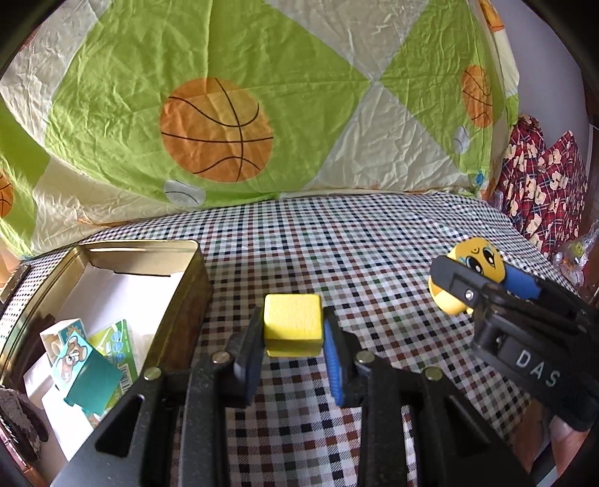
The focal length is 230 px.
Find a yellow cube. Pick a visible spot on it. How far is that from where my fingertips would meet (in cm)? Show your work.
Where the fingertips would meet: at (292, 315), depth ~ 13.1 cm
Yellow cube: at (294, 330), depth ~ 10.1 cm
Forward = object depth - fingertip depth = 10.1 - 13.1 = -3.0 cm
Right of the fingertips ~ 0.1 cm
Down from the fingertips ~ -0.1 cm
Straight-line distance = sqrt(forward**2 + right**2 + down**2) = sqrt((-3.0)**2 + 0.1**2 + (-0.1)**2) = 3.0 cm
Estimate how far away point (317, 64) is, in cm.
23.1
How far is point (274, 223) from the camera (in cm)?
30.9
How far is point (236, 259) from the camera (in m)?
0.250
